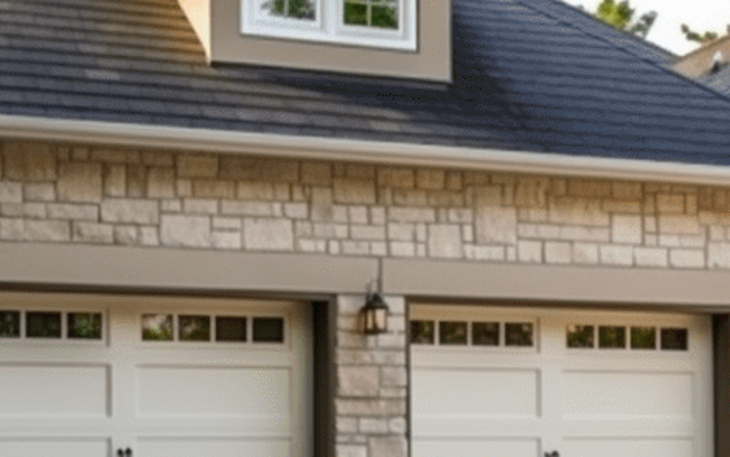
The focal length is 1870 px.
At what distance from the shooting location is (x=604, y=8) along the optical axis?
178 feet

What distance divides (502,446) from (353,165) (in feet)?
9.02

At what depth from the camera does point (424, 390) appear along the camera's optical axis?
1568cm

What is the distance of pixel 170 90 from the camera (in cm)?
1510

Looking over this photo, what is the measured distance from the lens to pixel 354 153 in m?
14.9

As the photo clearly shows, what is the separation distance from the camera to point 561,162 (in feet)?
50.5

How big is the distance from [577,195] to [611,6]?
3893 centimetres

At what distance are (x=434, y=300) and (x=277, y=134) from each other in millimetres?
2060

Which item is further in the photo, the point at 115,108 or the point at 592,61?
the point at 592,61

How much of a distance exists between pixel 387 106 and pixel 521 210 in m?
1.43

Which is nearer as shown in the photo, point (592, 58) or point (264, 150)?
point (264, 150)

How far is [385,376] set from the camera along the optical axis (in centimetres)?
1524

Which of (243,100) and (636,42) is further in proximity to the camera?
(636,42)

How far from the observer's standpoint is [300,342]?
608 inches

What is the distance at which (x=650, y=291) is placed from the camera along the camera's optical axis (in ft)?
52.7

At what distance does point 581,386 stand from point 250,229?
11.0ft

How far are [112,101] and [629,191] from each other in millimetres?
4543

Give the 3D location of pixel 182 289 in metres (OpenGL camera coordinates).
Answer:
(-1.42, -0.48, -14.72)

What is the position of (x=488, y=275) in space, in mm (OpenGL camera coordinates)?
(1027, -394, -15541)

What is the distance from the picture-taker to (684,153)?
1612 cm

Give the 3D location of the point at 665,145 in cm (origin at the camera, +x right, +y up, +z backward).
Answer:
(261, 72, -1619)
